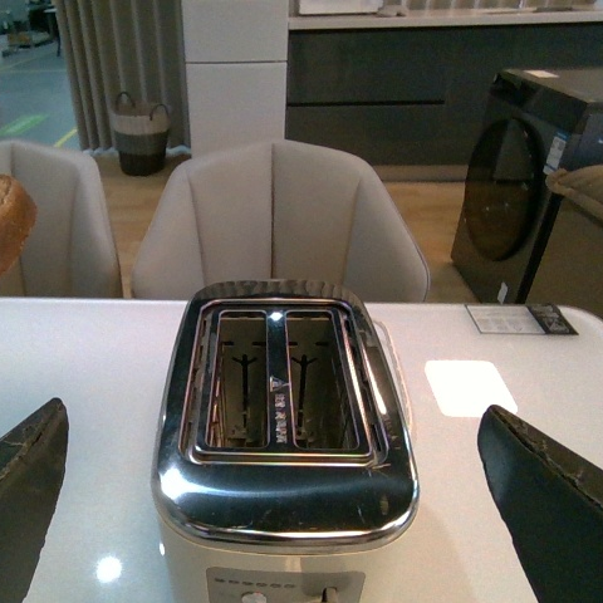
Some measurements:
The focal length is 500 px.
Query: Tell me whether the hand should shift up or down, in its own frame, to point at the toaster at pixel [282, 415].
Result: Down.
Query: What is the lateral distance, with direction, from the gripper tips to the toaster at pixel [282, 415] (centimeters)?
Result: Right: 2.3 cm.
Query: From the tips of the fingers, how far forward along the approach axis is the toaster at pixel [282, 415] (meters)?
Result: About 0.161 m.
